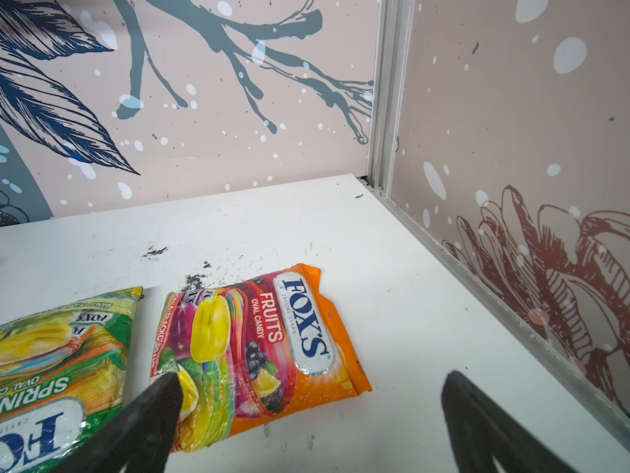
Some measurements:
1. how far away is point (167,231) from the camera in this shot
In centimetres, please. Round it. Return JSON.
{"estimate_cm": 38}
2. Is the camera closer to point (359,448) than to point (280,34)? Return JSON.
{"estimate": true}
3. Give me the range from the camera to point (566,266). In centimetres, please. Round it. Return JSON.
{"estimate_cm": 25}
4. What's the difference between how far point (205,61) is and how far point (542,64) is from the camera (centimetres)? Round it. Return JSON.
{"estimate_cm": 16}
5. what's the real distance point (167,231) to point (542,64)
In centimetres, please. Round it. Return JSON.
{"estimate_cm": 46}
6. Is point (458,90) less than 71 cm out from the lens? Return JSON.
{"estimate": true}
